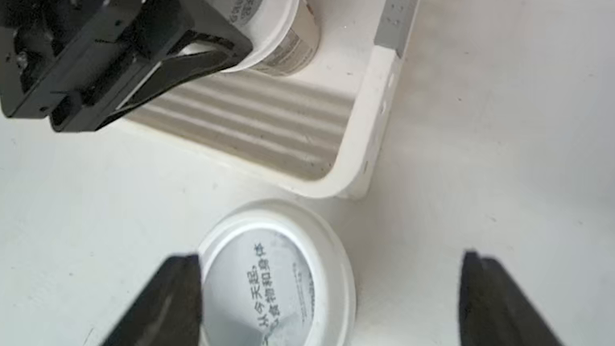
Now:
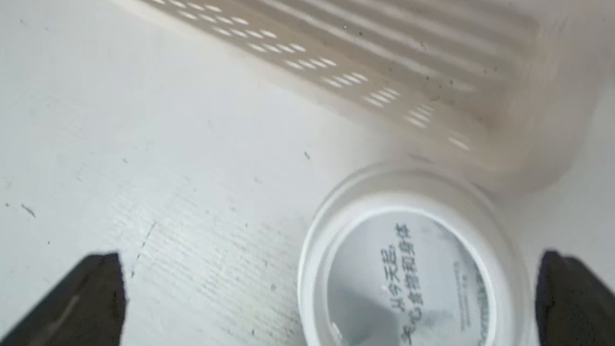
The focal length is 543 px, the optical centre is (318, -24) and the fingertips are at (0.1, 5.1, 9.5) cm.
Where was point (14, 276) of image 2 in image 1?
out of view
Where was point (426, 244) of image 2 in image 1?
[275, 256]
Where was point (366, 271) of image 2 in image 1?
[239, 296]
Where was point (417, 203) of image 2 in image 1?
[262, 219]
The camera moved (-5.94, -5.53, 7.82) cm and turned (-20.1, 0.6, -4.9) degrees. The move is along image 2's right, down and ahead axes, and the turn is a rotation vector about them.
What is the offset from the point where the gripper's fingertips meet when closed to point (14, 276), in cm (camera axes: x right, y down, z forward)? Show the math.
In image 1: out of view, so can't triangulate
Depth ≈ 27.8 cm
Right of the camera ≈ -15.6 cm
Down from the camera ≈ 14.3 cm
Offset = (right, down, depth) − fingertips = (-15.6, 14.3, 27.8) − (0.1, 5.1, 9.5) = (-15.7, 9.2, 18.3) cm
Is that point where the fingertips would close? no
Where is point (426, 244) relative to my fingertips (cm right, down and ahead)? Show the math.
In image 1: (275, 256)
Lens distortion: small
With the camera's turn undone = (275, 256) rotated by (20.1, -0.6, 4.9) degrees = (260, 40)
Shift in y = 40 − 244 = -204 px
Pixels from centre = 40 − (-24) = 64 px
Depth = (focal length × move down − pixels from centre × move ahead) / shift = (543 × (-5.53) − 64 × 7.82) / (-204) = (-3002.79 − 500.48) / (-204) = -3503.27 / (-204) = 17.2 cm
Right of the camera ≈ 3.4 cm
Down from the camera ≈ 7.9 cm
Offset = (right, down, depth) − fingertips = (3.4, 7.9, 17.2) − (0.1, 5.1, 9.5) = (3.3, 2.8, 7.7) cm
Is that point where the fingertips would close? no
